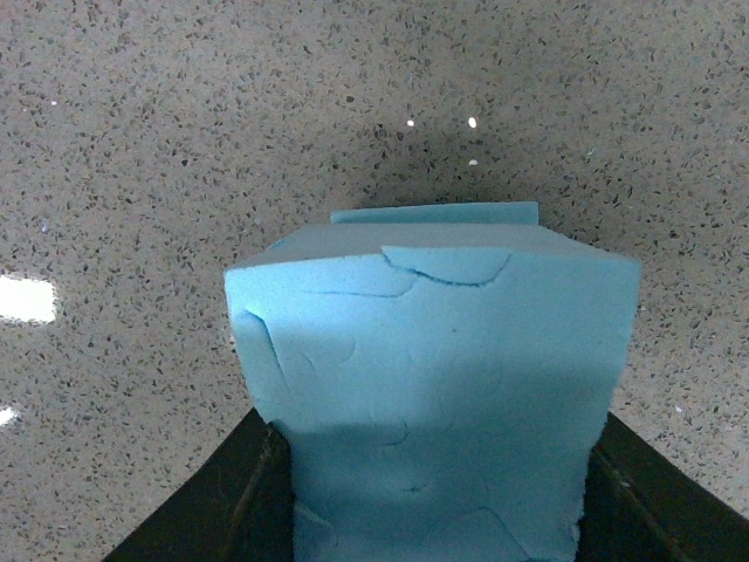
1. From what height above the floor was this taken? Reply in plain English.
It's 19.3 cm up.
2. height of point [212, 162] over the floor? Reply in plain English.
It's 0.0 cm up.
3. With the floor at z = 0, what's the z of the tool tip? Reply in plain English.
I'd estimate 9.4 cm.
